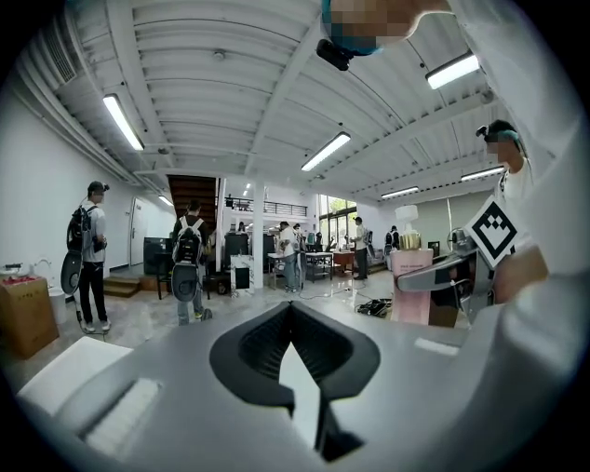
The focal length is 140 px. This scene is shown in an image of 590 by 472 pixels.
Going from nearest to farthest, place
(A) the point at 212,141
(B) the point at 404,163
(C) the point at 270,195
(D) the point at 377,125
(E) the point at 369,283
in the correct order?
(D) the point at 377,125 → (A) the point at 212,141 → (B) the point at 404,163 → (E) the point at 369,283 → (C) the point at 270,195

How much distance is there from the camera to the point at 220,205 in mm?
3304

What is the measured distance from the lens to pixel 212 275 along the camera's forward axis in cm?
279.8

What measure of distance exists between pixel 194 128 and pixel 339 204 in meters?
4.999

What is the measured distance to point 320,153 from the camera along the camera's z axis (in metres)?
2.061

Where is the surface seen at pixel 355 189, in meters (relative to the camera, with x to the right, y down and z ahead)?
(2.074, -1.603, 4.491)

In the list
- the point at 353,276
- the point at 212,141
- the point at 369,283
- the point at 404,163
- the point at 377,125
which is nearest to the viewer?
the point at 377,125

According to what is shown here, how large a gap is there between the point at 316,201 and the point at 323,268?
275.0cm

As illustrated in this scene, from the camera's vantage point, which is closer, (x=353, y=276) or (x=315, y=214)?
(x=353, y=276)

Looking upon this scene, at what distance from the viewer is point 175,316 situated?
146.4cm

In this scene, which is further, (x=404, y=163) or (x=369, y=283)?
(x=369, y=283)

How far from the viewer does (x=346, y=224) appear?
204.43 inches

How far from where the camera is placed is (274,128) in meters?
1.899

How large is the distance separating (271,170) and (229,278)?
275.9cm

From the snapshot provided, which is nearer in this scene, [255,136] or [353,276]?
[255,136]

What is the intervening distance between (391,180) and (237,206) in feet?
18.179

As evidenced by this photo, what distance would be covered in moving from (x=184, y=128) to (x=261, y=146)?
4.528 feet

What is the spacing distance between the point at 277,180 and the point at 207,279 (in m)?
2.934

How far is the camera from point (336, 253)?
14.279 ft

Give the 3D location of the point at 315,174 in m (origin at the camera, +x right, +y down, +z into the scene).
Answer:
(0.538, -1.640, 3.533)

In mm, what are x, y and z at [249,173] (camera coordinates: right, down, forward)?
(-1087, -1511, 3122)

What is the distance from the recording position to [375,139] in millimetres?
1988

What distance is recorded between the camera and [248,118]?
162.9cm
